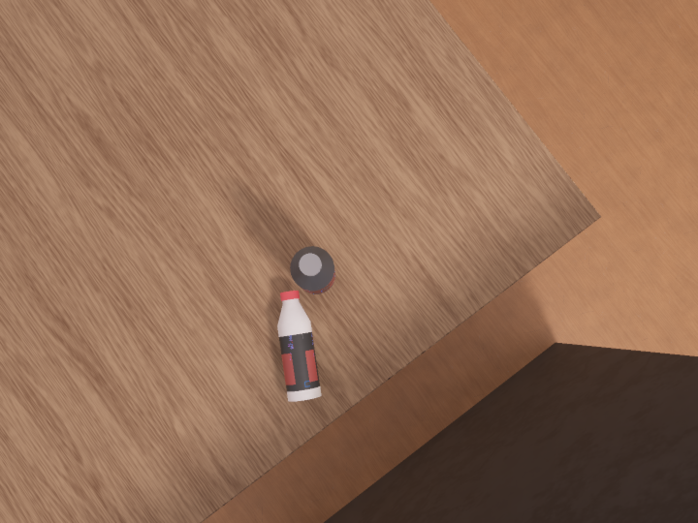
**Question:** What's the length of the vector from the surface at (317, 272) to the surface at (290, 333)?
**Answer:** Around 17 cm

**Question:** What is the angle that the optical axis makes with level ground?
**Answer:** Around 84 degrees

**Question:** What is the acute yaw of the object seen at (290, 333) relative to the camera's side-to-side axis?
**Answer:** Around 81 degrees

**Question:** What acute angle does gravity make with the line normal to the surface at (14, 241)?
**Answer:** Around 0 degrees

